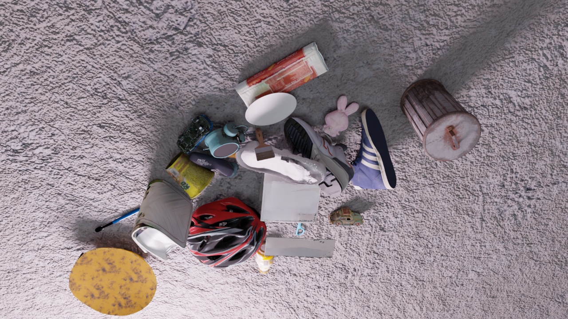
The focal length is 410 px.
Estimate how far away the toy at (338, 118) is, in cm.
106.8
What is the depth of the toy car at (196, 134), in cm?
106.5
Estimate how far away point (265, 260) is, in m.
1.319
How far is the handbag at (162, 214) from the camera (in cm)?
113.2
